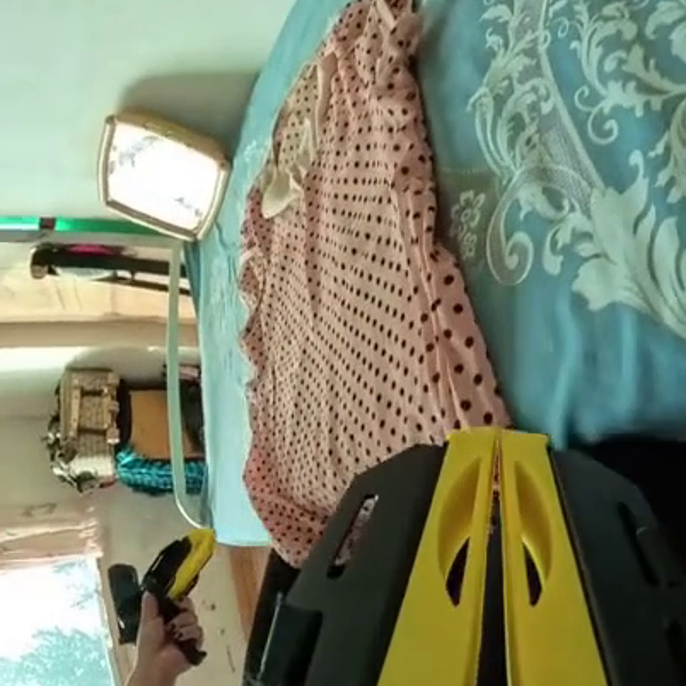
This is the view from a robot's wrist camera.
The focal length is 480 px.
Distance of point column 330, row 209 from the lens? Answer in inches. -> Approximately 21.0 inches.
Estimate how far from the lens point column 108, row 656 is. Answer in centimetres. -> Roughly 286.0 centimetres from the viewpoint.
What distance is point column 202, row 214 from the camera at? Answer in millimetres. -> That's 1425 millimetres.
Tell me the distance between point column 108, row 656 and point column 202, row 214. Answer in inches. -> Looks like 125.2 inches.
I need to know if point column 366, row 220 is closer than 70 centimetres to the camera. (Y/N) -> Y
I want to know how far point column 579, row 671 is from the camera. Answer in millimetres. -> The camera is 51 millimetres from point column 579, row 671.
